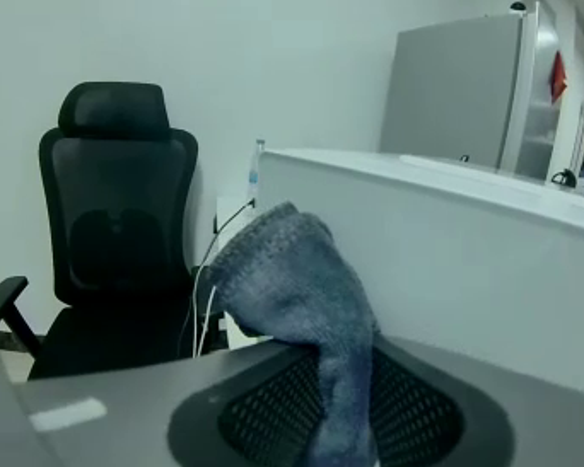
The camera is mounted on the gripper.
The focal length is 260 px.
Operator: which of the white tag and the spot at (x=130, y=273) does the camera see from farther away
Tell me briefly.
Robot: This photo doesn't show any white tag.
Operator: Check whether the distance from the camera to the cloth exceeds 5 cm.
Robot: Yep
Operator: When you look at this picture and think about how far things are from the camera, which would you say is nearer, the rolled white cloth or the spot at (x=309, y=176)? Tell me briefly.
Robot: I don't see the rolled white cloth anywhere in the frame.
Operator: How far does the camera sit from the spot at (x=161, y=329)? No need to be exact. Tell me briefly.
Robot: Close to 78 cm.
